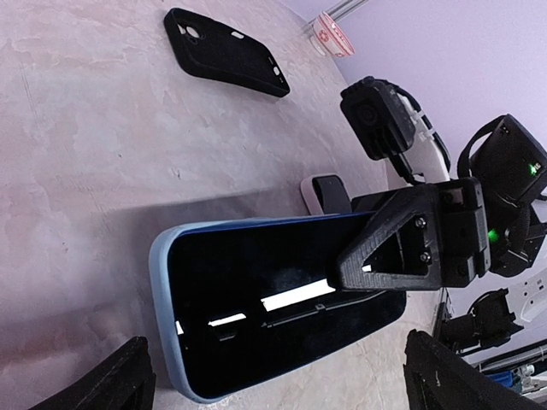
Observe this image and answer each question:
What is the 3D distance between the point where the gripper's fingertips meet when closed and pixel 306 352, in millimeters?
45

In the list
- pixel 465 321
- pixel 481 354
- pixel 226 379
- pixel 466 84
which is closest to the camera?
pixel 226 379

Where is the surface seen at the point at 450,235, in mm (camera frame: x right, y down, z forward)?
(110, 19, 167)

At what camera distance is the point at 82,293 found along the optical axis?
0.101 metres

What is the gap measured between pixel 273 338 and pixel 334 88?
505 mm

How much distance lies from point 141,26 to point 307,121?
21.8 cm

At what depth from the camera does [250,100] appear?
265 mm

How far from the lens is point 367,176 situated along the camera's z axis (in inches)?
17.60

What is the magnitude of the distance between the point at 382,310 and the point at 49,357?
17.0 centimetres

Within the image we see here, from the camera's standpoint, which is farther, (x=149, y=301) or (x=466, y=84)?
(x=466, y=84)

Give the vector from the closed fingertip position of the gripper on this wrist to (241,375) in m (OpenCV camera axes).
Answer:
(-0.015, 0.020, 0.018)

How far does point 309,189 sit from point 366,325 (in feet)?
0.438

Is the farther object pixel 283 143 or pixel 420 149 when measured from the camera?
pixel 283 143

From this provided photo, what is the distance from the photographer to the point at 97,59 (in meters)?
0.147

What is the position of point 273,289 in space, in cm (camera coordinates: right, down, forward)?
(0.0, 3.6, 12.6)

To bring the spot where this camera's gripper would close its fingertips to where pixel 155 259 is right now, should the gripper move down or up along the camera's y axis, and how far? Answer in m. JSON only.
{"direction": "up", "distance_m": 0.031}

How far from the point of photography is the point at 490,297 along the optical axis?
1.355 feet

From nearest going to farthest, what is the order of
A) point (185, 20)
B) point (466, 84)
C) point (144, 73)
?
point (144, 73)
point (185, 20)
point (466, 84)

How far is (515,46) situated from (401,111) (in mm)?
630

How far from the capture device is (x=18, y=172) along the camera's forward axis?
94 mm

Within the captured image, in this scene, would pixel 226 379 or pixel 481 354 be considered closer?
pixel 226 379

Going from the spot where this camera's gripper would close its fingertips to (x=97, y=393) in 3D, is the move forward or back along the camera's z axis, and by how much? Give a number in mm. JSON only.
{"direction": "back", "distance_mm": 35}

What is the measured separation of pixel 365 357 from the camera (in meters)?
0.242

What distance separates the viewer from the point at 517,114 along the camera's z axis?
49.7 centimetres

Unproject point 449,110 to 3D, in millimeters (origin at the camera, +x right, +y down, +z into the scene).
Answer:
(400, -218, 590)

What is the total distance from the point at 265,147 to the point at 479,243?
17.9 centimetres

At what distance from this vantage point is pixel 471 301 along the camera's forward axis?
61.9 cm
